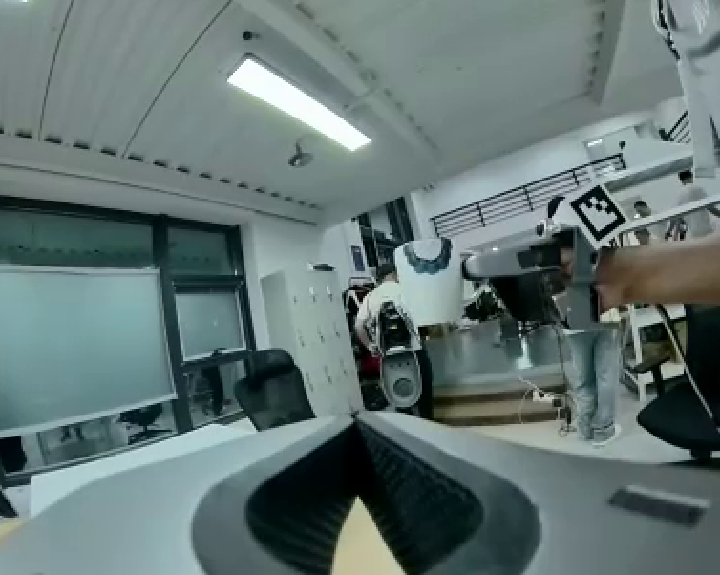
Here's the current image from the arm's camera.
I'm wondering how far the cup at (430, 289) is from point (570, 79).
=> 340 cm.
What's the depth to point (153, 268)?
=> 250 cm.
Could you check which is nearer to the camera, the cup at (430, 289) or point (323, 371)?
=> The cup at (430, 289).
